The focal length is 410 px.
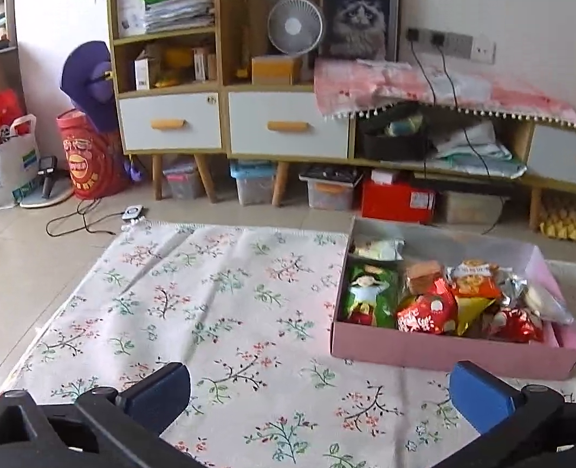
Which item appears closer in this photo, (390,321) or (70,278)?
(390,321)

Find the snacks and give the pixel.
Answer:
[437,296]

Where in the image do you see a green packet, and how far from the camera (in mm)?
(369, 296), 362 mm

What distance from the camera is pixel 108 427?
73 millimetres

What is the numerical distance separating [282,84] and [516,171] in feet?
2.347

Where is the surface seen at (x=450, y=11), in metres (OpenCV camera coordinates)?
(0.514, -0.748, 1.109)

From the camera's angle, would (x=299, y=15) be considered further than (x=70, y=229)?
No

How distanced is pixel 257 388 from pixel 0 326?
0.952 metres

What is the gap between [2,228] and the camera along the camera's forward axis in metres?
1.337

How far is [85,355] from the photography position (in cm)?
36.0

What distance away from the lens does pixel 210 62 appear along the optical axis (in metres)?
1.210

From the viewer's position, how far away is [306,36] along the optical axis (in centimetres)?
110.7

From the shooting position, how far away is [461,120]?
115.5 cm

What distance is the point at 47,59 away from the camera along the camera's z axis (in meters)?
1.423

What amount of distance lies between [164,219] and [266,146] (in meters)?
0.407

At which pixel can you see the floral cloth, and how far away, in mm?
(226, 304), 424 mm

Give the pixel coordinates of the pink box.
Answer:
(453, 356)

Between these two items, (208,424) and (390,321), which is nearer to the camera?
(208,424)

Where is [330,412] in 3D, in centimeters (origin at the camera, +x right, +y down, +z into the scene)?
(3.3, 14.4, 30.4)

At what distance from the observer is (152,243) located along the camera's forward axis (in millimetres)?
528

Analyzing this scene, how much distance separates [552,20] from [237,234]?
4.264 ft
